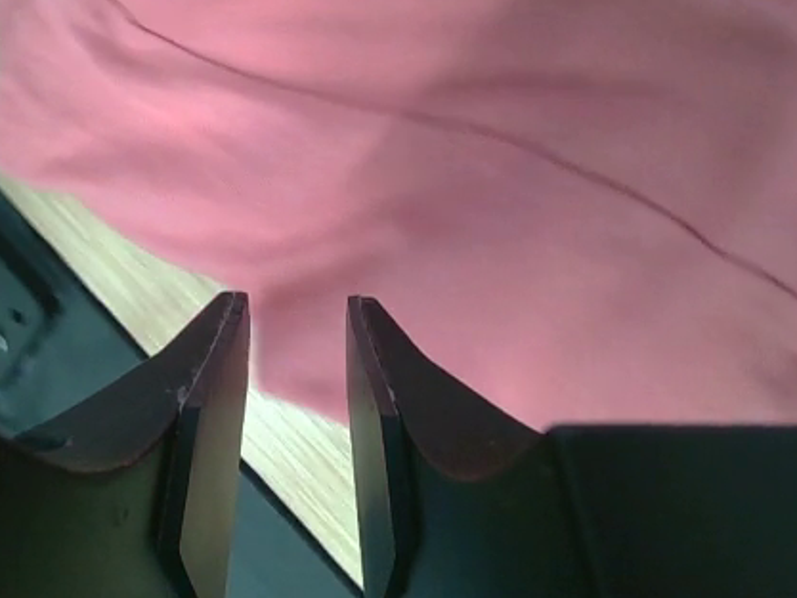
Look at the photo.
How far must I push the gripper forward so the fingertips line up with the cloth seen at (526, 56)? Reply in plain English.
Roughly 0.054m.

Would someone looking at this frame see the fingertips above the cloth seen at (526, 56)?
No.

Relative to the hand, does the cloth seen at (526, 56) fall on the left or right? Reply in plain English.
Looks like right.

